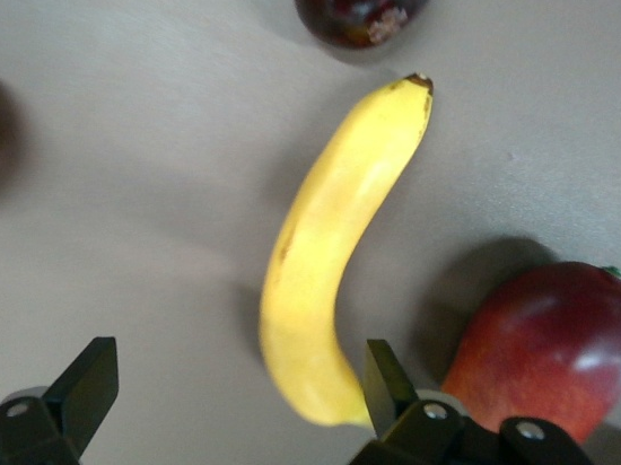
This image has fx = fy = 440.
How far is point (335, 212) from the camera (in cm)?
20.1
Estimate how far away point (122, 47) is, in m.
0.232
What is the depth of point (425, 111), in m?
0.199
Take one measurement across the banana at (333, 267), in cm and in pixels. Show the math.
Real size ~ 16.6 cm
Edges: (305, 418), (366, 96)
Apparent size = sqrt((366 - 305)**2 + (418 - 96)**2) = 328 px
